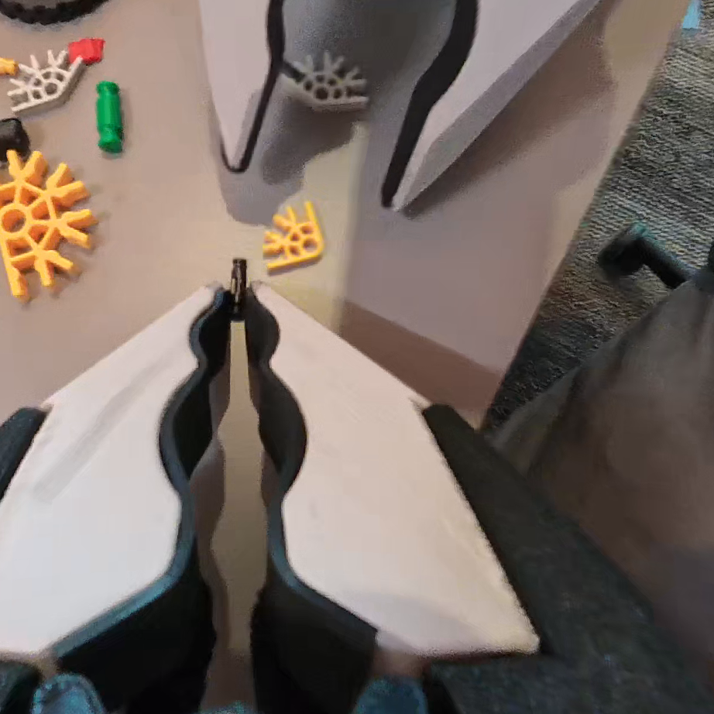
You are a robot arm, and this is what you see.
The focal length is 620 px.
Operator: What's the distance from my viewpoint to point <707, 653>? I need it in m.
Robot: 0.298 m.
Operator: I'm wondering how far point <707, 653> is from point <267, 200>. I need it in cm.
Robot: 27.4 cm.
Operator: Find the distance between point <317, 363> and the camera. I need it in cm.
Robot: 10.6 cm.
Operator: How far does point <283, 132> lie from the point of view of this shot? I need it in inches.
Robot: 6.3 in.
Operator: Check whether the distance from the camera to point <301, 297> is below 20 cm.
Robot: Yes.
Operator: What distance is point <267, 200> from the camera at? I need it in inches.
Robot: 6.2 in.
